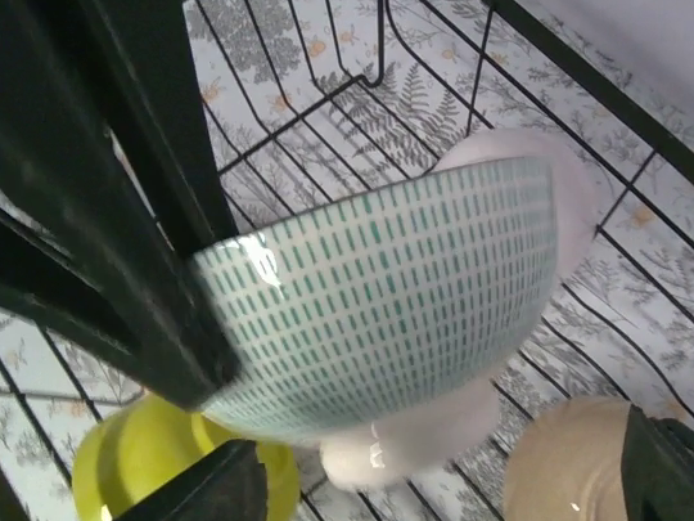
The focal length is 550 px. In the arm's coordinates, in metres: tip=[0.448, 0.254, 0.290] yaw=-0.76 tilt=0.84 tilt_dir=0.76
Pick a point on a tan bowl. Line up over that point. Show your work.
Tan bowl: pixel (564, 511)
Where the gripper would land: (434, 477)
Error right in the picture ≈ 0.068 m
Error up in the picture ≈ -0.009 m
Picture right, in the arm's axes = (cos(yaw), sin(yaw)) = (cos(-0.76), sin(-0.76)) = (0.725, -0.689)
Picture up, in the arm's axes = (-sin(yaw), cos(yaw)) = (0.689, 0.725)
Move = error right · picture right + error up · picture up = 0.068 · (0.725, -0.689) + (-0.009) · (0.689, 0.725) = (0.043, -0.053) m
Target = tip + move = (0.448, 0.254) + (0.043, -0.053) = (0.491, 0.201) m
Distance to move = √(0.043² + (-0.053)²) = 0.068 m
Lined up before moving (within 0.02 m)? 0.068 ≥ 0.02, so no
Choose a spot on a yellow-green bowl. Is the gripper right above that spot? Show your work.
Yellow-green bowl: pixel (148, 441)
Where the gripper would land: (434, 477)
Error right in the picture ≈ -0.124 m
Error up in the picture ≈ 0.019 m
Picture right, in the arm's axes = (cos(yaw), sin(yaw)) = (cos(-0.76), sin(-0.76)) = (0.725, -0.689)
Picture up, in the arm's axes = (-sin(yaw), cos(yaw)) = (0.689, 0.725)
Move = error right · picture right + error up · picture up = -0.124 · (0.725, -0.689) + 0.019 · (0.689, 0.725) = (-0.077, 0.099) m
Target = tip + move = (0.448, 0.254) + (-0.077, 0.099) = (0.371, 0.353) m
Distance to move = √((-0.077)² + 0.099²) = 0.125 m
Lined up (within 0.02 m)? 0.125 ≥ 0.02, so no
